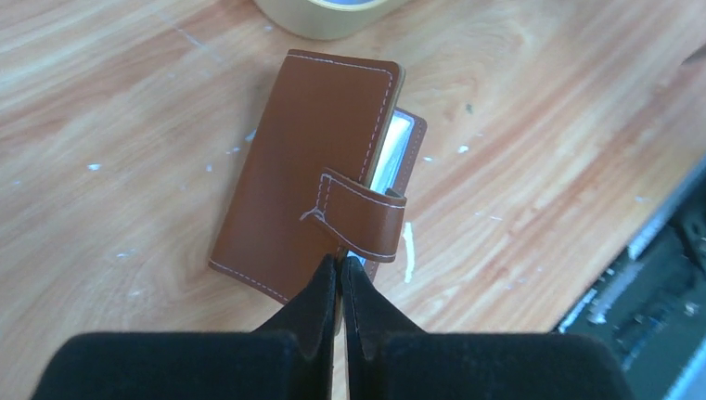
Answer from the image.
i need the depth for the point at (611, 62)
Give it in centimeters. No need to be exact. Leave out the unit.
30
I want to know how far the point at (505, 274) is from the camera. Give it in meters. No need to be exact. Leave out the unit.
0.26
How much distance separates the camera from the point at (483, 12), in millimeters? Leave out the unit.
255
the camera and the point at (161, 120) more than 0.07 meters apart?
yes
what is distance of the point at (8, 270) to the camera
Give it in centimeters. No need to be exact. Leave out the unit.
16
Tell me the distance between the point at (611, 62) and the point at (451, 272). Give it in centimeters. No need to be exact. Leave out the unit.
20
